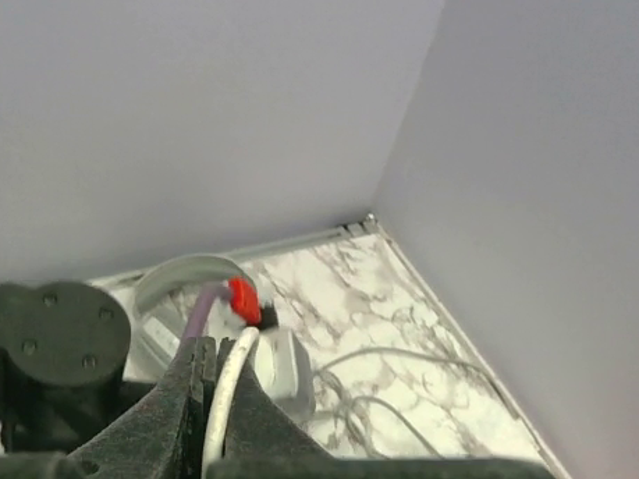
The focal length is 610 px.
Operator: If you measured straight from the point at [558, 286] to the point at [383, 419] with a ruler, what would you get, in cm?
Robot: 26.1 cm.
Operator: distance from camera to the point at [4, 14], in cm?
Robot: 54.4 cm.
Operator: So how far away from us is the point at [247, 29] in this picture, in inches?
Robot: 27.2 in.
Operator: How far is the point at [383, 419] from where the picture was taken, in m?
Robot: 0.760 m.
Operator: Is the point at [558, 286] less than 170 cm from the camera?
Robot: Yes.
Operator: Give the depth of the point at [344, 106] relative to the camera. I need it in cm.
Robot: 85.0 cm.
